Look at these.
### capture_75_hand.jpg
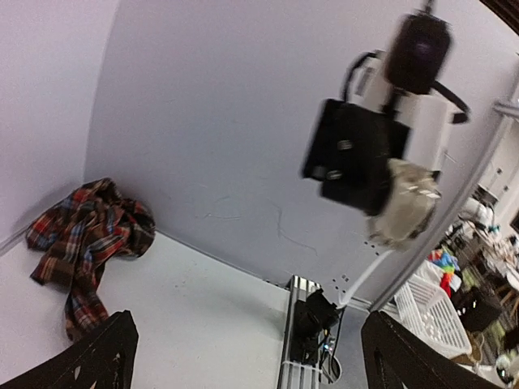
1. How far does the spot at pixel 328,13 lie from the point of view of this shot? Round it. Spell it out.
Fifty-one centimetres
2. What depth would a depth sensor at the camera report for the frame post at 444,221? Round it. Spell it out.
Sixty-three centimetres
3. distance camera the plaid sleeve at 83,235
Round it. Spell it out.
Fifty-three centimetres
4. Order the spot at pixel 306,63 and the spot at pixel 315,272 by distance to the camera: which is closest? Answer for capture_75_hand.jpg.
The spot at pixel 306,63
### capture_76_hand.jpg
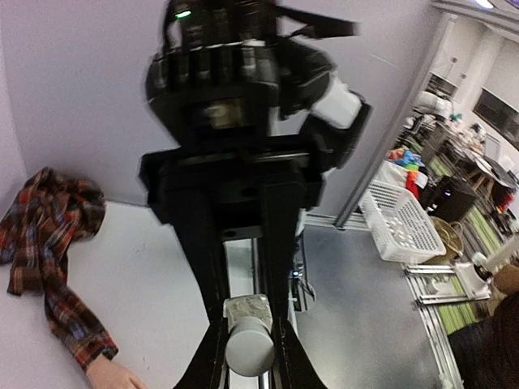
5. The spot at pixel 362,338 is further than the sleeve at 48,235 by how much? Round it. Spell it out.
Eight centimetres
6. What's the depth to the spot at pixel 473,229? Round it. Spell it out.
Two hundred sixty centimetres
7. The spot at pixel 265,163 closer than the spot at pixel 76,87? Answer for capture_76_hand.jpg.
Yes
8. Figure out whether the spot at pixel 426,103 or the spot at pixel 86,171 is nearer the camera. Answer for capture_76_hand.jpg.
The spot at pixel 86,171
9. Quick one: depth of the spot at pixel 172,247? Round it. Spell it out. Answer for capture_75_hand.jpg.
Seventy-five centimetres
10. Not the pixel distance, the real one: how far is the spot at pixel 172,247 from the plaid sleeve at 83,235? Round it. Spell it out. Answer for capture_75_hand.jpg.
Twenty-seven centimetres
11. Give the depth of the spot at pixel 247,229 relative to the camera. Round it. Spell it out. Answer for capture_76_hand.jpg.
Seventeen centimetres
